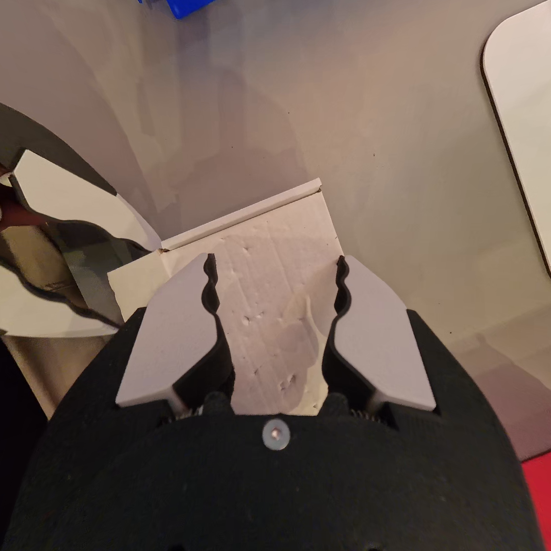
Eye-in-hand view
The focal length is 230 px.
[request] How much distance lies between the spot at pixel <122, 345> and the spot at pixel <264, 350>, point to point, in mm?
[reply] Around 88 millimeters, point to point.
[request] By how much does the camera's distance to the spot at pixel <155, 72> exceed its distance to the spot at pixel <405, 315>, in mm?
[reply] The gap is 95 millimeters.
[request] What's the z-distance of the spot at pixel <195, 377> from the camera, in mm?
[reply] Depth: 65 millimeters.
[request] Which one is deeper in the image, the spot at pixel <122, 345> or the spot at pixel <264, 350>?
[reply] The spot at pixel <264, 350> is farther.
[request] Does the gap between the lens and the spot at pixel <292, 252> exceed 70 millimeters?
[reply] Yes.
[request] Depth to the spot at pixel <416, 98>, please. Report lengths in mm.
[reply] Estimated at 185 millimeters.
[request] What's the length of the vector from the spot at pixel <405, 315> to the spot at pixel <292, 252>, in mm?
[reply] I'd say 74 millimeters.
